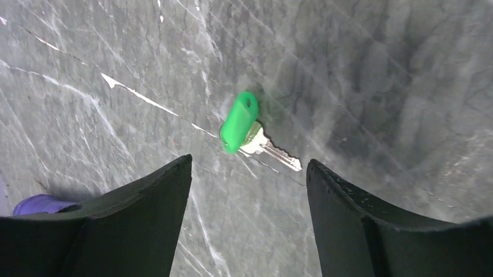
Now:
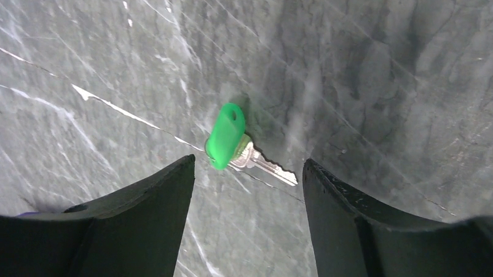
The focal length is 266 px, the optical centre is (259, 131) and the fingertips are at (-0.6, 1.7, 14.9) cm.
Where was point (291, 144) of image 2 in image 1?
[297, 132]
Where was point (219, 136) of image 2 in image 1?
[233, 123]
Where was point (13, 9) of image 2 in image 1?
[56, 4]
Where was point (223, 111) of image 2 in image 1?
[238, 100]
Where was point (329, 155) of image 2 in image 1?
[331, 143]
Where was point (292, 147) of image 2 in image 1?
[299, 134]
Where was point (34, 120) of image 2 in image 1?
[60, 106]
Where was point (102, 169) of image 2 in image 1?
[119, 153]
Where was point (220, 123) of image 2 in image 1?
[234, 111]
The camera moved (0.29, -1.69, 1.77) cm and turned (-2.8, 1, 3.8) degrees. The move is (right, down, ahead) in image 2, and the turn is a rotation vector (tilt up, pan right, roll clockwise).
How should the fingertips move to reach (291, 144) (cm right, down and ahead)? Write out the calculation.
Match in image 1: (297, 132)
Lens distortion: small
With the camera's turn undone = (297, 132) rotated by (2.8, -1, -3.8) degrees = (292, 117)
Parallax in y = 117 - 144 = -27 px
Pixels from centre = 117 - 131 = -14 px
Depth = (focal length * move down - pixels from centre * move ahead) / parallax = (266 * (-1.69) - (-14) * 1.77) / (-27) = (-449.54 - (-24.78)) / (-27) = -424.76 / (-27) = 15.7 cm
Right of the camera = (x - centre x) * depth / focal length = (291 - 259) * 15.7 / 266 = 1.9 cm
Down from the camera = (y - centre y) * depth / focal length = (144 - 131) * 15.7 / 266 = 0.8 cm
Offset = (right, down, depth) - fingertips = (1.9, 0.8, 15.7) - (-0.6, 1.7, 14.9) = (2.5, -0.9, 0.8) cm
Would closing now pinch that exact spot? maybe
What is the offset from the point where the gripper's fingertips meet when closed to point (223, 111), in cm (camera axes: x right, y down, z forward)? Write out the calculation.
Match in image 1: (238, 100)
Lens distortion: small
With the camera's turn undone = (238, 100) rotated by (2.8, -1, -3.8) degrees = (231, 88)
Parallax in y = 88 - 111 = -23 px
Pixels from centre = 88 - 131 = -43 px
Depth = (focal length * move down - pixels from centre * move ahead) / parallax = (266 * (-1.69) - (-43) * 1.77) / (-23) = (-449.54 - (-76.11)) / (-23) = -373.43 / (-23) = 16.2 cm
Right of the camera = (x - centre x) * depth / focal length = (223 - 259) * 16.2 / 266 = -2.2 cm
Down from the camera = (y - centre y) * depth / focal length = (111 - 131) * 16.2 / 266 = -1.2 cm
Offset = (right, down, depth) - fingertips = (-2.2, -1.2, 16.2) - (-0.6, 1.7, 14.9) = (-1.6, -2.9, 1.3) cm
Would closing now pinch that exact spot? no
